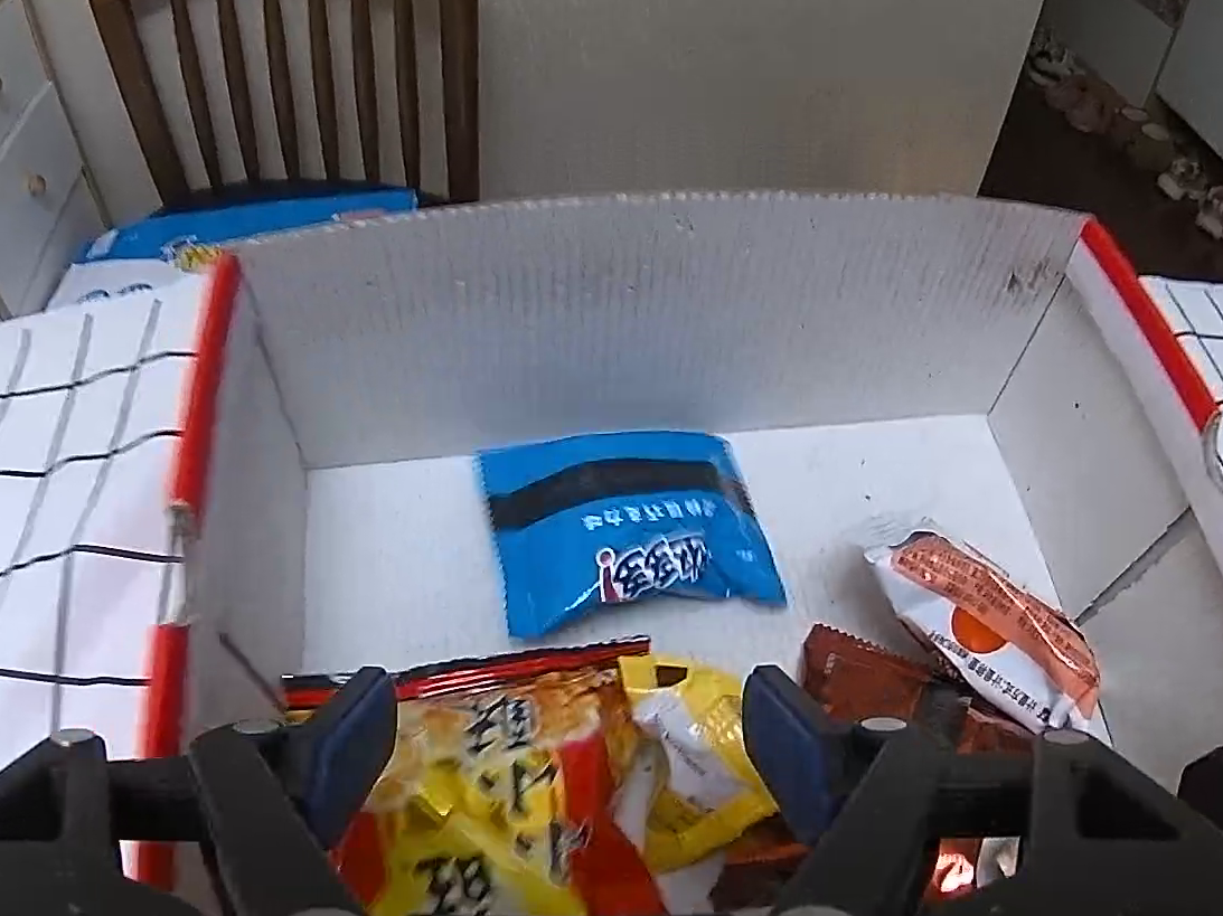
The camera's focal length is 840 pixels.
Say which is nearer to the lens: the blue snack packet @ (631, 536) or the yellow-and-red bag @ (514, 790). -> I'd say the yellow-and-red bag.
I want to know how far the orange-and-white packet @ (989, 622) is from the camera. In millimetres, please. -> Roughly 214 mm from the viewpoint.
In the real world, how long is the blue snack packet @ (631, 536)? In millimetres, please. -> I'd say 87 mm.
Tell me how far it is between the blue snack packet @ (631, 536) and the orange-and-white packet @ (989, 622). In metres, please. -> Just about 0.110 m.
